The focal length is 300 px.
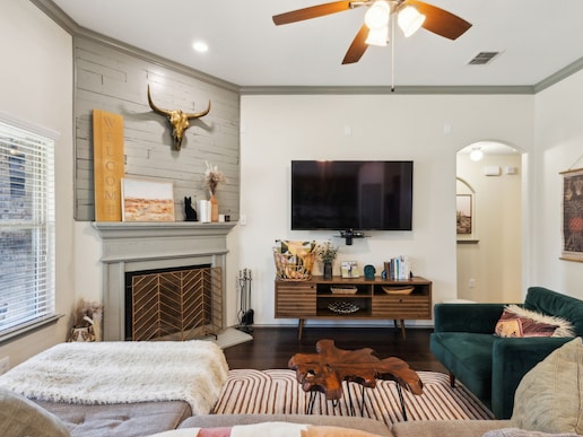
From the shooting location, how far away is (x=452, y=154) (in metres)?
3.63

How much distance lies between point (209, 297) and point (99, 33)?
2765mm

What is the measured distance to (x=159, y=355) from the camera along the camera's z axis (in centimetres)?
174

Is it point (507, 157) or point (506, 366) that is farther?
point (507, 157)

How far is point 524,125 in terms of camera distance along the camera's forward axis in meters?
3.62

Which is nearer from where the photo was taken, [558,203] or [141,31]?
[141,31]

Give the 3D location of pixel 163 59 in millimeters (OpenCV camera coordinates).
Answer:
(-1316, -1631, 3072)

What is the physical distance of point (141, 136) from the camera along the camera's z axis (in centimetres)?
296

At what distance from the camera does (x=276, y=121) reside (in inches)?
144

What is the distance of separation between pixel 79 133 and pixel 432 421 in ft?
10.6

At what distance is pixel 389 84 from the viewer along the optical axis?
11.8 feet

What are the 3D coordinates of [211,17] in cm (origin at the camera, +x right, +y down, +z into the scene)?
(-65, -164, 246)

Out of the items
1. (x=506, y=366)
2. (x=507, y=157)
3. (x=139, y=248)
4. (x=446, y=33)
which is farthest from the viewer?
(x=507, y=157)

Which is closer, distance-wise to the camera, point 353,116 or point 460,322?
point 460,322

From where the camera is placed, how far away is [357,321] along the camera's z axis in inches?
140

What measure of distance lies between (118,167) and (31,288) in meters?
1.19

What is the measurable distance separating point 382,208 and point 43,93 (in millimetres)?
3334

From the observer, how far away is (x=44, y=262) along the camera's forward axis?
2302 mm

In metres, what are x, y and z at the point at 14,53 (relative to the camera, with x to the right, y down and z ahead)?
(-1.90, -1.13, 2.05)

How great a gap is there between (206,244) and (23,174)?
1650 mm

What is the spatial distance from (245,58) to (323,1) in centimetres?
103

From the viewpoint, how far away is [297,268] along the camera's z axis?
3258 mm

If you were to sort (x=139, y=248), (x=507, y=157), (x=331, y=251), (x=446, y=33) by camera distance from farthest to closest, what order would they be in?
(x=507, y=157), (x=331, y=251), (x=139, y=248), (x=446, y=33)
